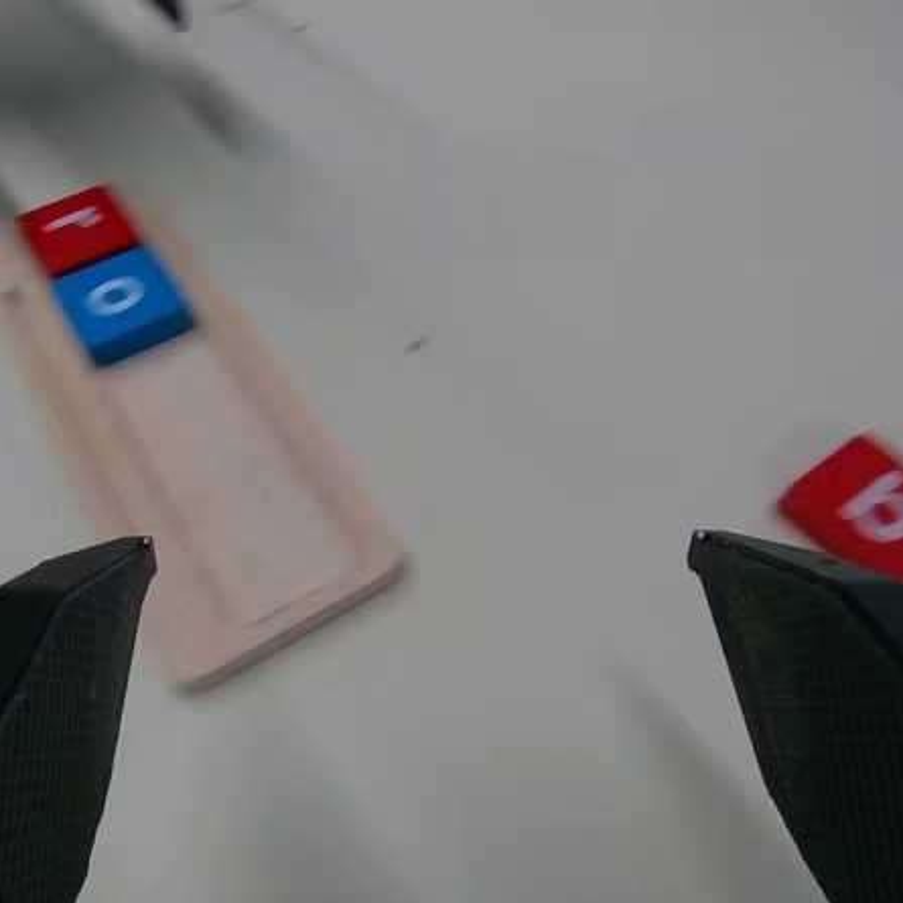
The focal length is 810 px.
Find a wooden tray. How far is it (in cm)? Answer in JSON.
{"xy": [189, 445], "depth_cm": 20.8}
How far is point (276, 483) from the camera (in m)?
0.202
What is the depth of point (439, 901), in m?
0.144
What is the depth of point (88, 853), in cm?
7.8
